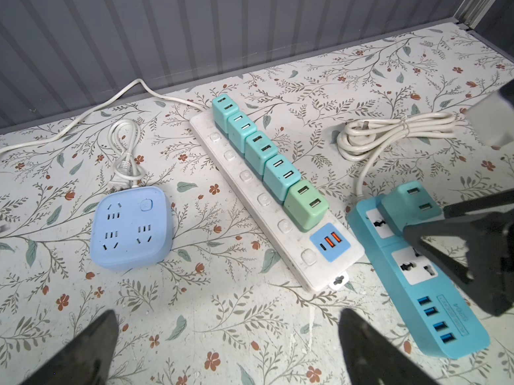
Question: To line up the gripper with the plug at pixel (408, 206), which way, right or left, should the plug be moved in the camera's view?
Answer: left

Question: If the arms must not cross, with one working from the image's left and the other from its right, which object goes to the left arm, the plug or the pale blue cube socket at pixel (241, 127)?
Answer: the pale blue cube socket

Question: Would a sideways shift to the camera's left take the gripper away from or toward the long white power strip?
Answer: away from

